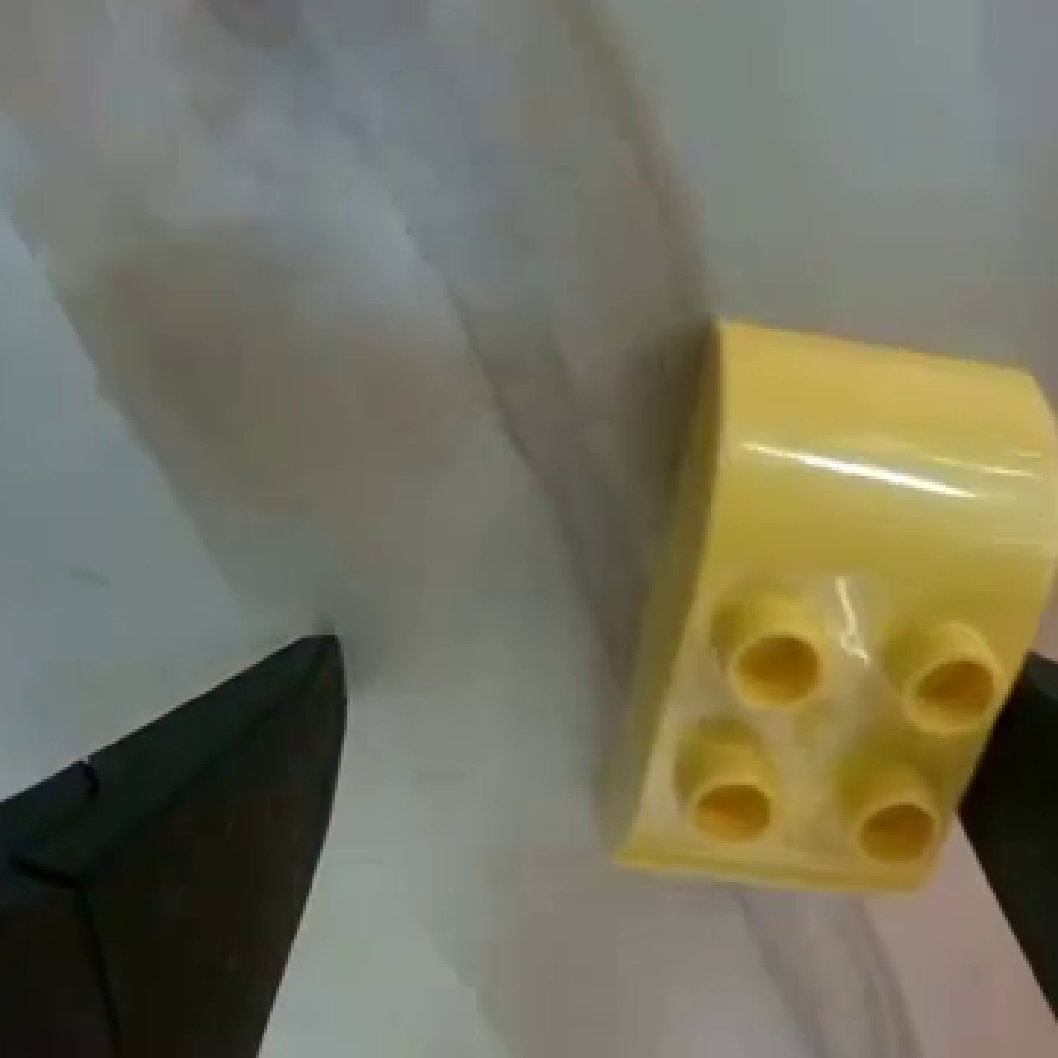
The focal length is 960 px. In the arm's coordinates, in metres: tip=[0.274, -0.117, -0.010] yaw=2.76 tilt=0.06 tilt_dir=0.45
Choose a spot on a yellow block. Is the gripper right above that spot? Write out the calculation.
Yellow block: pixel (847, 601)
Where the gripper would land: (657, 683)
Offset right in the picture ≈ 0.015 m
Offset up in the picture ≈ 0.022 m
Picture right, in the arm's axes = (cos(yaw), sin(yaw)) = (cos(2.76), sin(2.76)) = (-0.928, 0.372)
Picture up, in the arm's axes = (-sin(yaw), cos(yaw)) = (-0.372, -0.928)
Move = offset right * picture right + offset up * picture up = 0.015 * (-0.928, 0.372) + 0.022 * (-0.372, -0.928) = (-0.022, -0.015) m
Goal = tip + move = (0.274, -0.117) + (-0.022, -0.015) = (0.252, -0.132) m
Length of the move = sqrt((-0.022)^2 + (-0.015)^2) = 0.027 m
Lined up (within 0.02 m)? 0.027 >= 0.02, so no
